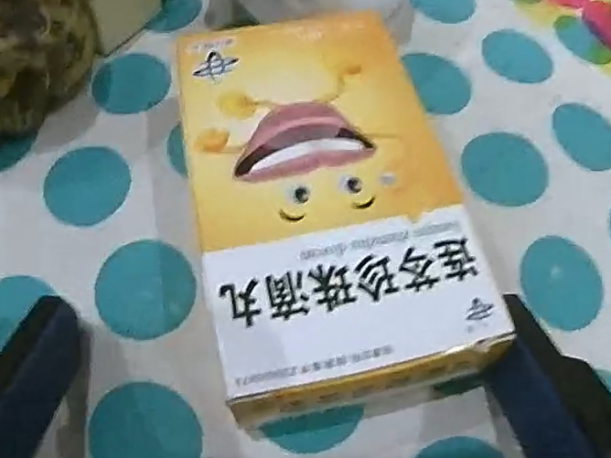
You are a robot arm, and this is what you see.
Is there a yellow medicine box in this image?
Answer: yes
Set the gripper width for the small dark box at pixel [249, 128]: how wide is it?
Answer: small dark box not found
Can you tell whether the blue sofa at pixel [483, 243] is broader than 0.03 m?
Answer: blue sofa not found
